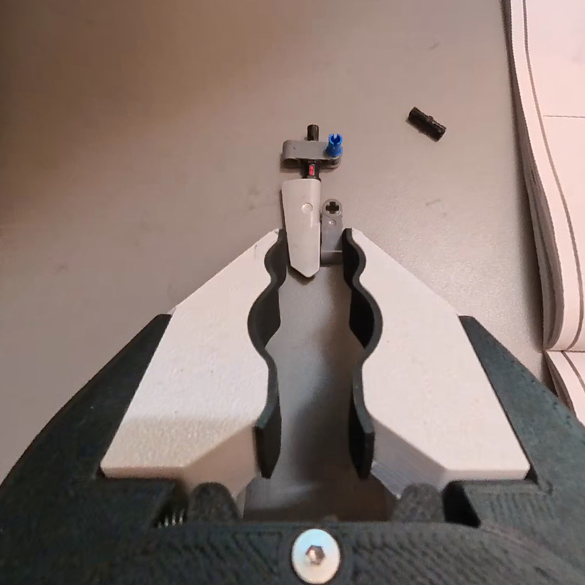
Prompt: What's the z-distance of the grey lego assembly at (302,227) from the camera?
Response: 150 mm

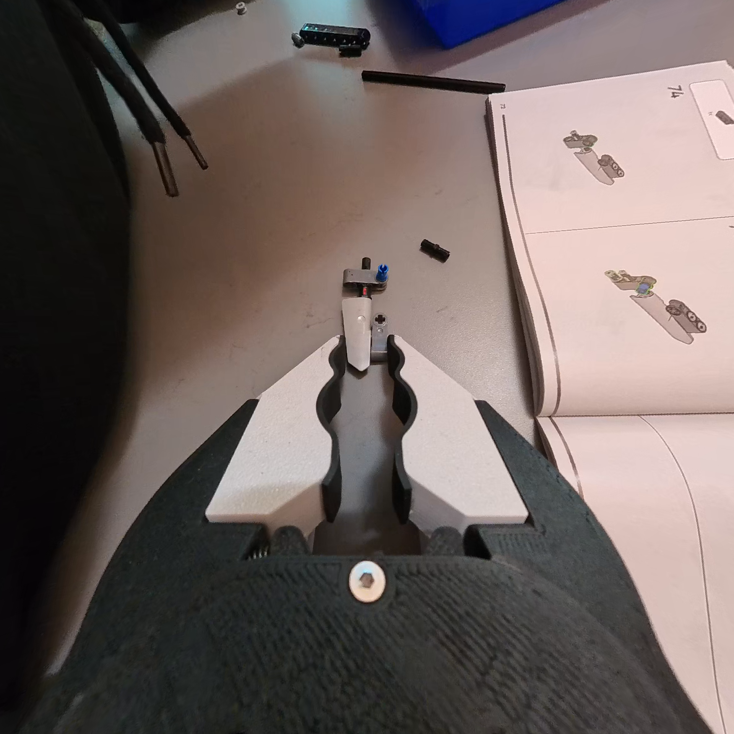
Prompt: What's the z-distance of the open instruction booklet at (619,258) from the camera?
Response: 143 mm

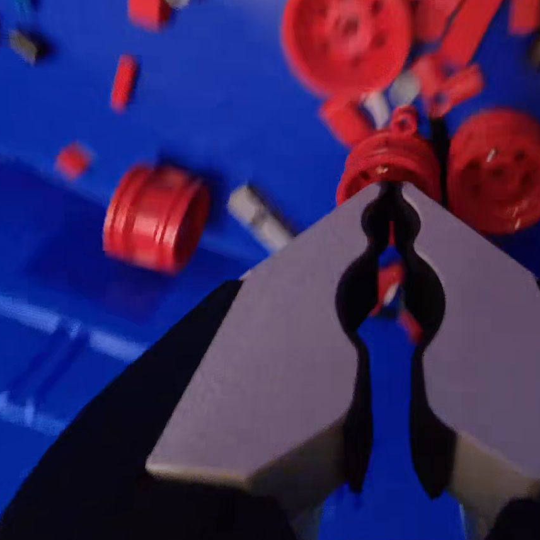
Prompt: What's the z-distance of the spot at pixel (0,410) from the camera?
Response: 153 mm

